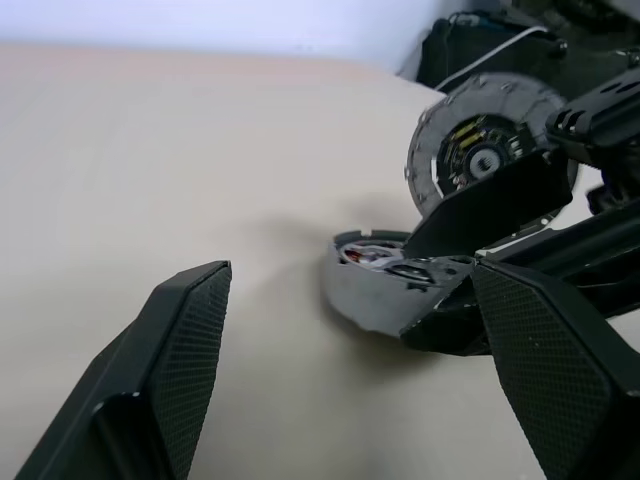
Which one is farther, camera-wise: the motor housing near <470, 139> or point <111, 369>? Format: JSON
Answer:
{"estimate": "motor housing near <470, 139>"}
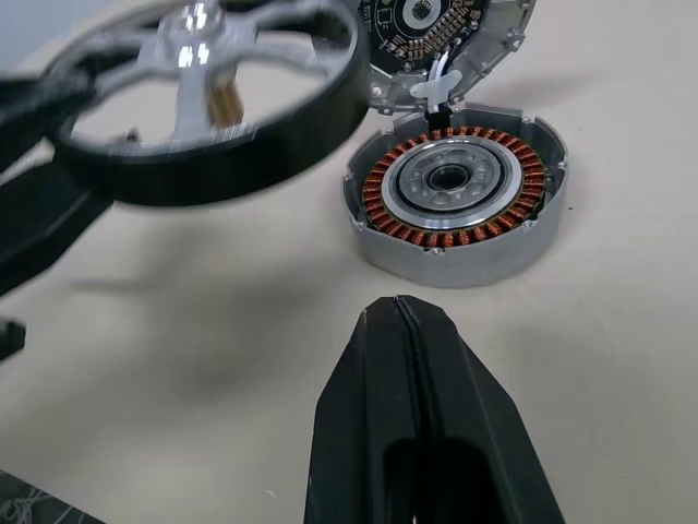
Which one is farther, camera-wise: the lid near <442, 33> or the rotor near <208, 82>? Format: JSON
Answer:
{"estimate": "lid"}
